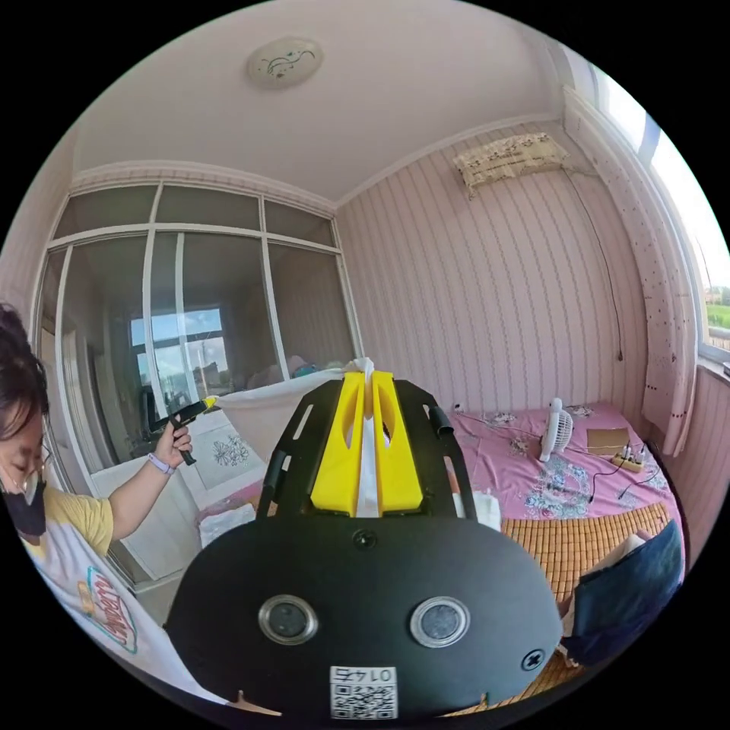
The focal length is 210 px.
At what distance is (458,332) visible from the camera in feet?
5.515

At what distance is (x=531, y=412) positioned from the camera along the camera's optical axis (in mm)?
1337

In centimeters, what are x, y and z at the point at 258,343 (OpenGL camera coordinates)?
(-93.5, 25.5, -170.4)

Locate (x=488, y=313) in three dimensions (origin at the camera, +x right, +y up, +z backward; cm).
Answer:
(95.8, 46.2, -147.1)

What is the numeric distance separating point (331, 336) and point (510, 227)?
1.962 meters

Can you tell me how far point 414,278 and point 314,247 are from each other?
3.717 feet

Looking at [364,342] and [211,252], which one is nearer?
[211,252]

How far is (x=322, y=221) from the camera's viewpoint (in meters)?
2.139

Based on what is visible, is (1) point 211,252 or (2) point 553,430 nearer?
(2) point 553,430

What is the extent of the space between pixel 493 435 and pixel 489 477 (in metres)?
0.441

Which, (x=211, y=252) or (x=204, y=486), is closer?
(x=204, y=486)

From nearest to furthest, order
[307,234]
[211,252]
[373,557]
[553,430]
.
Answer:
1. [373,557]
2. [553,430]
3. [211,252]
4. [307,234]

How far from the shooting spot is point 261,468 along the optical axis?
4.418ft

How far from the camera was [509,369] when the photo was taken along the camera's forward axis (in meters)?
1.453

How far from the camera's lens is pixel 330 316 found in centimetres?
225.7

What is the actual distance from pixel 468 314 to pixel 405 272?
71.6 cm

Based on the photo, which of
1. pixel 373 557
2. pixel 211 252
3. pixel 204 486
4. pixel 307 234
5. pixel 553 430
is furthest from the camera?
pixel 307 234

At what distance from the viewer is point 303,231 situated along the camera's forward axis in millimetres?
1959

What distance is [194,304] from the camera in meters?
1.286

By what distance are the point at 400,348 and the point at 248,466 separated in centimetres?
170.5

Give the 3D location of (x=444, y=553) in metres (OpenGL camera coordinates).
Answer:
(0.019, -0.045, -0.039)

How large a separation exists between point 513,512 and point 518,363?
115.9 cm

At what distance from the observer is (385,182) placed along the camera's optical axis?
66.80 inches
